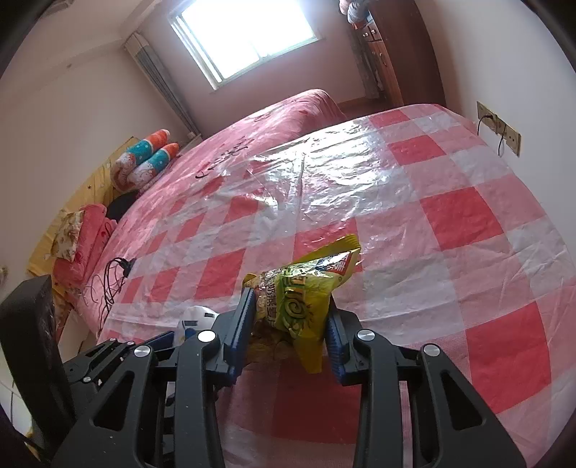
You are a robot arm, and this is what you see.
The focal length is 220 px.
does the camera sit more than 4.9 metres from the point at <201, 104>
No.
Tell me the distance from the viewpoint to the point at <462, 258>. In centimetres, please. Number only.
11.2
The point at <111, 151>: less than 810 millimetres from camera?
No.
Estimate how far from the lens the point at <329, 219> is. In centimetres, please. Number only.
19.7
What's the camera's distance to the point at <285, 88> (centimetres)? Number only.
211.0
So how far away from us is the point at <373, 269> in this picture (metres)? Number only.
0.143
